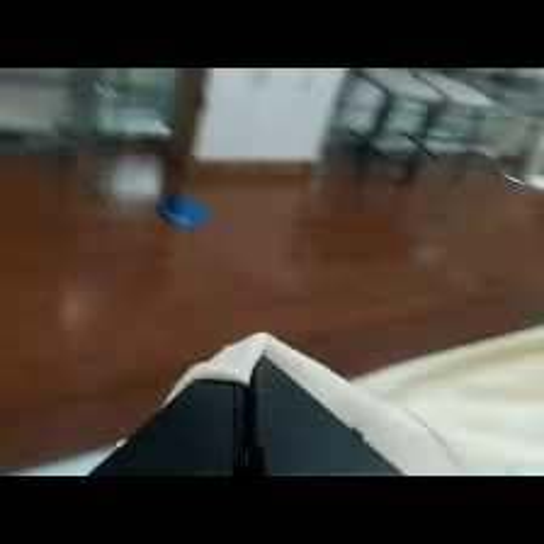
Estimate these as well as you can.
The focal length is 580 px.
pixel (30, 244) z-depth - 1.16 metres.
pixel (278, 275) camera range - 1.31 metres.
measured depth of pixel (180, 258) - 1.26 metres.
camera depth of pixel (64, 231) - 1.22 metres.
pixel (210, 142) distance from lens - 1.68 metres.
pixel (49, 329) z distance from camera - 0.99 metres.
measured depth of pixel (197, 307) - 1.14 metres.
